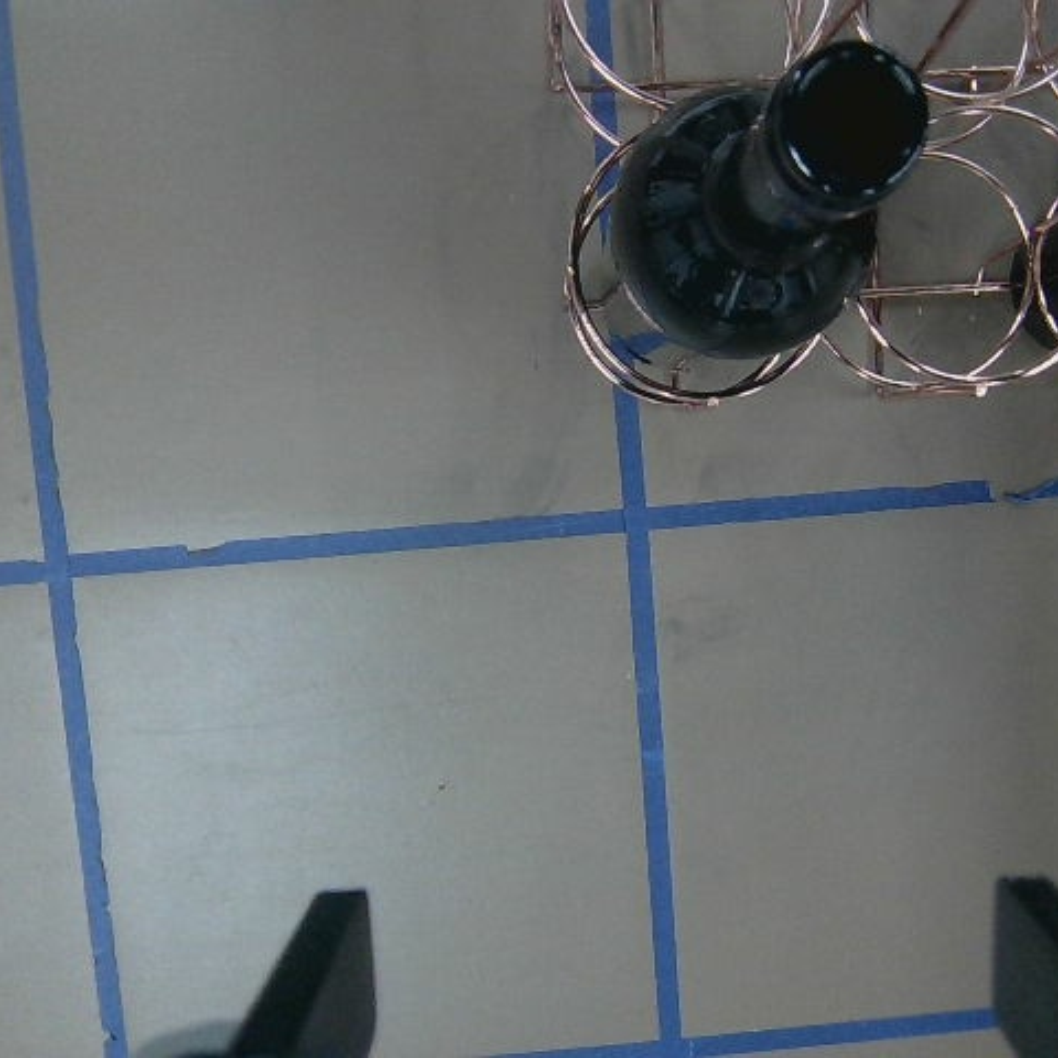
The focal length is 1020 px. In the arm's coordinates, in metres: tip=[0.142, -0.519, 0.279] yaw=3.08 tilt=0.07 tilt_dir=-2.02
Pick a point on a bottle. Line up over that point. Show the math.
Bottle: pixel (750, 192)
Spot straight below the gripper: (613, 645)
Offset right in the image: about 0.021 m
Offset up in the image: about 0.126 m
Image right, in the arm's axes = (cos(yaw), sin(yaw)) = (cos(3.08), sin(3.08)) = (-0.998, 0.062)
Image up, in the arm's axes = (-sin(yaw), cos(yaw)) = (-0.062, -0.998)
Move = offset right * image right + offset up * image up = 0.021 * (-0.998, 0.062) + 0.126 * (-0.062, -0.998) = (-0.029, -0.124) m
New position = tip + move = (0.142, -0.519) + (-0.029, -0.124) = (0.113, -0.643) m
Distance to move = sqrt((-0.029)^2 + (-0.124)^2) = 0.127 m
Lined up before the move (within 0.02 m)? 0.127 >= 0.02, so no
